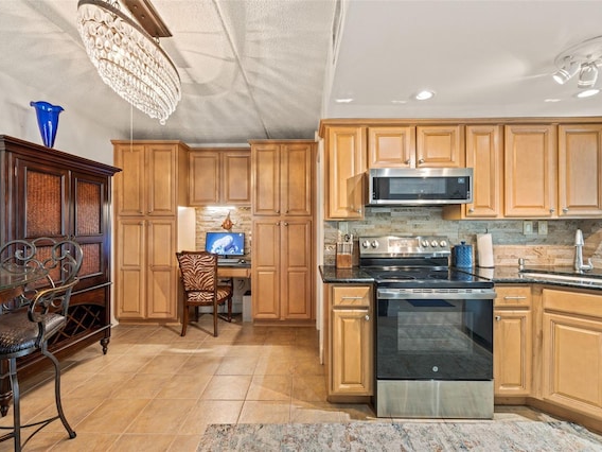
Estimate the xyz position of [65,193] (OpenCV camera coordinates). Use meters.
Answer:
(-1.97, -0.27, 2.63)

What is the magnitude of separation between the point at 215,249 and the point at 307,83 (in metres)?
2.73

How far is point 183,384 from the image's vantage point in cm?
258

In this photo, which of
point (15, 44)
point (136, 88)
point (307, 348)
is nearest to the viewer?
point (136, 88)

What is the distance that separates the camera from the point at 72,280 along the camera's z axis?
72.3 inches

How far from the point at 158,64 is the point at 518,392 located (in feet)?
10.2

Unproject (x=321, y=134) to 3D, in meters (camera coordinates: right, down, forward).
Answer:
(0.19, -0.84, 2.90)

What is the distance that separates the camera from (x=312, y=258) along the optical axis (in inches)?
159

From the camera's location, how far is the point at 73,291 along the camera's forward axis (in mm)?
2730

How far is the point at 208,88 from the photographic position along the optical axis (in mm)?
2849

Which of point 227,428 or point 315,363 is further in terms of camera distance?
point 315,363

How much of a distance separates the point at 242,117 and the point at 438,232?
2419 mm

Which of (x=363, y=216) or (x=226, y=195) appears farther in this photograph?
(x=226, y=195)

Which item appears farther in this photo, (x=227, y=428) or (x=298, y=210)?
(x=298, y=210)

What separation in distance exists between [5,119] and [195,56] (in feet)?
5.69

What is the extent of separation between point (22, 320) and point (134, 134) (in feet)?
10.3

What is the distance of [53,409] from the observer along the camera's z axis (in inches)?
87.8

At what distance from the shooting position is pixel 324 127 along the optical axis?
8.73 feet

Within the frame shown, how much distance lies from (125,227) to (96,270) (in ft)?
3.57

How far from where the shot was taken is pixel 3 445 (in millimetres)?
1865

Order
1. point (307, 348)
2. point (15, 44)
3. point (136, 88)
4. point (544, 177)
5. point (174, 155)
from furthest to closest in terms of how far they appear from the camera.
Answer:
point (174, 155) > point (307, 348) > point (544, 177) > point (15, 44) > point (136, 88)

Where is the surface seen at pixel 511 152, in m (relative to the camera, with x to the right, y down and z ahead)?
(1.72, -0.60, 2.62)

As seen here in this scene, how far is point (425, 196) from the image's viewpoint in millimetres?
2479
